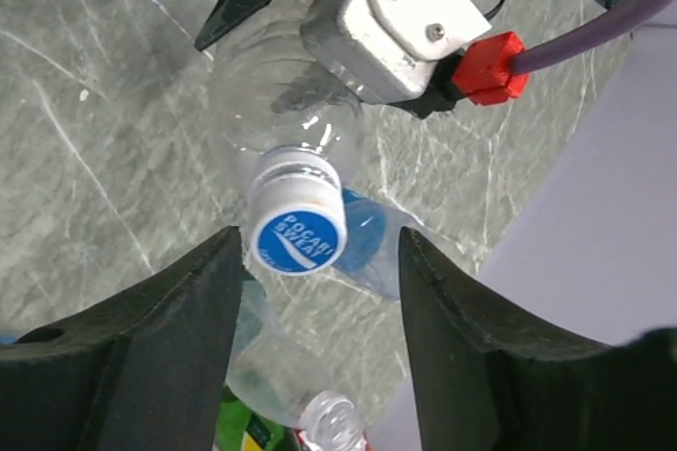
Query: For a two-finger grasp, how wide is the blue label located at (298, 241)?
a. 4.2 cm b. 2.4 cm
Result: b
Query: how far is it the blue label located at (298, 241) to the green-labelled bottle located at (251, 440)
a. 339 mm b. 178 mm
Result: a
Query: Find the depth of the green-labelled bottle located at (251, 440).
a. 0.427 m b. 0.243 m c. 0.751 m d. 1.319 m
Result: a
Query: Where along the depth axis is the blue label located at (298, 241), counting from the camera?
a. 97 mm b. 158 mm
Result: b
